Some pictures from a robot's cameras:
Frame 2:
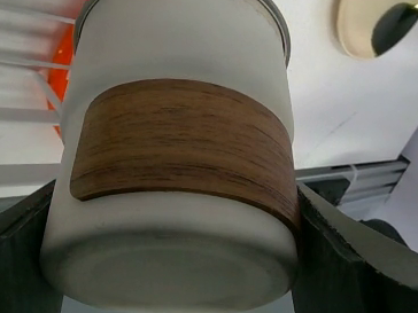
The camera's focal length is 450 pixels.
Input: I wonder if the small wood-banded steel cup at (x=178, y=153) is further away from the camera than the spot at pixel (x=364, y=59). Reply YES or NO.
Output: NO
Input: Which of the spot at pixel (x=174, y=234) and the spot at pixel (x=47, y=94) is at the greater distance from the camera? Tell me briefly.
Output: The spot at pixel (x=47, y=94) is deeper.
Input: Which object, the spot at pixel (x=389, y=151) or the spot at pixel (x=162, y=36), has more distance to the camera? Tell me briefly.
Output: The spot at pixel (x=389, y=151), I'd say.
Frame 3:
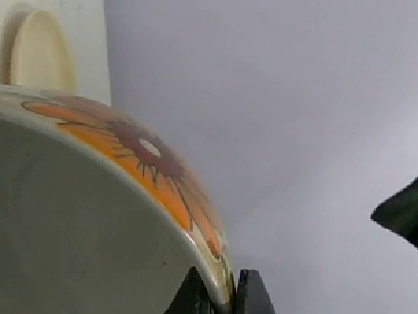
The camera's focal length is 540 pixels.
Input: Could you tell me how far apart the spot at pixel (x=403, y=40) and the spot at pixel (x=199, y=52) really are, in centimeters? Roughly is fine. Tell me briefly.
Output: That's roughly 32 centimeters.
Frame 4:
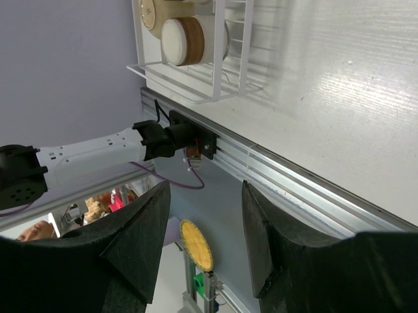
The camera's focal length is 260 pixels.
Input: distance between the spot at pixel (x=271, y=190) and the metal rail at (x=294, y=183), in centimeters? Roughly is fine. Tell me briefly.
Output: The distance is about 6 centimeters.
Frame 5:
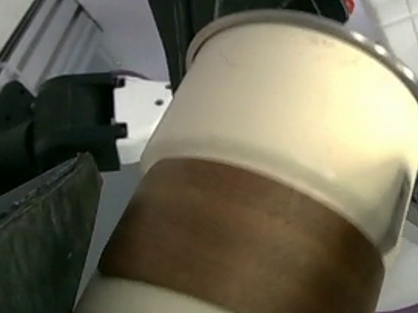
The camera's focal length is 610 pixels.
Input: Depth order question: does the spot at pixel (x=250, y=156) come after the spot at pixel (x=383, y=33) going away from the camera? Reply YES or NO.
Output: NO
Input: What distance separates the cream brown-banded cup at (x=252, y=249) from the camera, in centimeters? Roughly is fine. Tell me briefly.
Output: I'd estimate 12 centimeters.
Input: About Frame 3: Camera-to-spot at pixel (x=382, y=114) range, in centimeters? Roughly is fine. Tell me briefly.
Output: The depth is 86 centimeters.
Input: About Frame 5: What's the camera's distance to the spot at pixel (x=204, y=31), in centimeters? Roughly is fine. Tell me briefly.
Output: It's roughly 16 centimeters from the lens.
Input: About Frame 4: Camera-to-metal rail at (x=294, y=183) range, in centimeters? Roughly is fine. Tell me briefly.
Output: It's 45 centimeters away.
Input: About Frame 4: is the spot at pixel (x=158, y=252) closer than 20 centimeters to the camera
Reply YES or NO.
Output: YES
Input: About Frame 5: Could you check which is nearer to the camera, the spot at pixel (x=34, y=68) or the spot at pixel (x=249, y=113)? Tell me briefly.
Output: I'd say the spot at pixel (x=249, y=113).
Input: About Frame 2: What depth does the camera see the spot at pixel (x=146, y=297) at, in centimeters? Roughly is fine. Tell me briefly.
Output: 12 centimeters or so.
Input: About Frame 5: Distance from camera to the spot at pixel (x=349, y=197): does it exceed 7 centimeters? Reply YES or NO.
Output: YES
